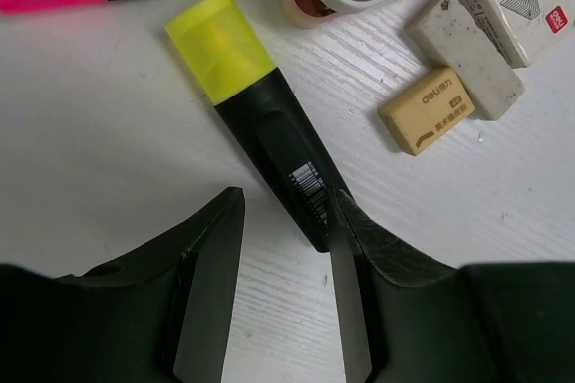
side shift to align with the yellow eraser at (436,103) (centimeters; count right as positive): +6.1
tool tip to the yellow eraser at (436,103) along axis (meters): 0.031
